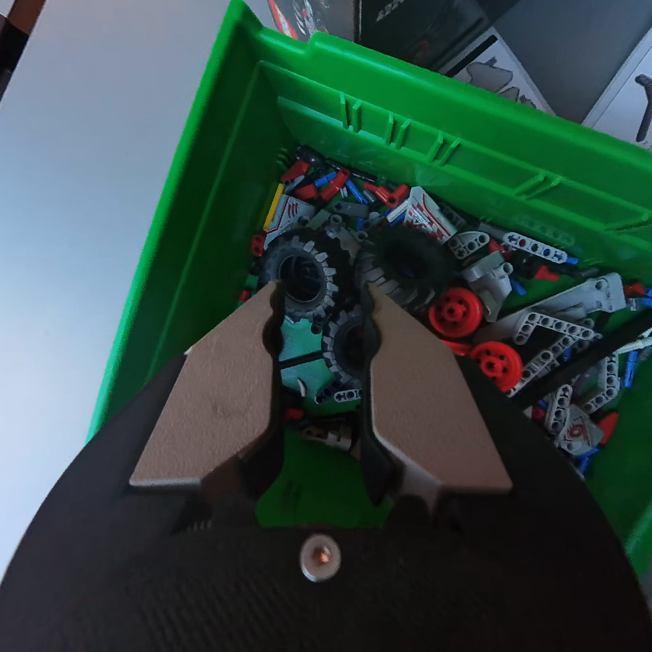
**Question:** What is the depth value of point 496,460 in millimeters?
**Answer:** approx. 68 millimeters

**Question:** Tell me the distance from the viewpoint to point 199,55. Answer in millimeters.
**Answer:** approx. 225 millimeters

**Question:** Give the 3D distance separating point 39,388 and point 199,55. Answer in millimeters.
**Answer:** approx. 273 millimeters

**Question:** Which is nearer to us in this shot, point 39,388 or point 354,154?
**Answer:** point 354,154

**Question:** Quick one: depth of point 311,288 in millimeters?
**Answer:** approx. 215 millimeters

